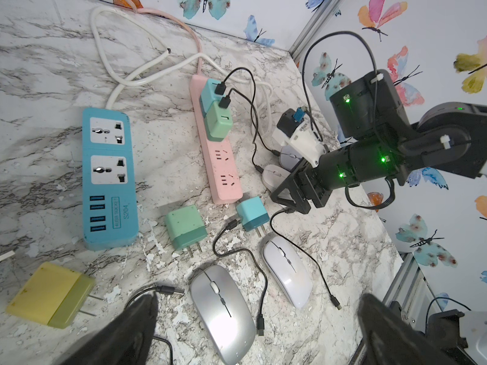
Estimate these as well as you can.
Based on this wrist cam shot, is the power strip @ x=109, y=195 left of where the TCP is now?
yes

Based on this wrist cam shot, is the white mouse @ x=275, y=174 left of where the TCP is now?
no

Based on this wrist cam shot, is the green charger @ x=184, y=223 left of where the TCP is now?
yes

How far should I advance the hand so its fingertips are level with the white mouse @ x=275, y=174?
Something like 31.0 centimeters.

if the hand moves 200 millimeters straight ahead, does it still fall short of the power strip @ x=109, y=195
no

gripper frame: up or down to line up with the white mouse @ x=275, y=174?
Go down.

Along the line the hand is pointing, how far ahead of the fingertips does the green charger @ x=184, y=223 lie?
Roughly 15.3 centimeters ahead of the tips.

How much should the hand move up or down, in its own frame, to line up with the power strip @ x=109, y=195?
Move the gripper 2.3 centimeters down.

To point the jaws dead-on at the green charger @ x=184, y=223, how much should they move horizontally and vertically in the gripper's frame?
Shift 8.9 centimeters left and 7.2 centimeters down.

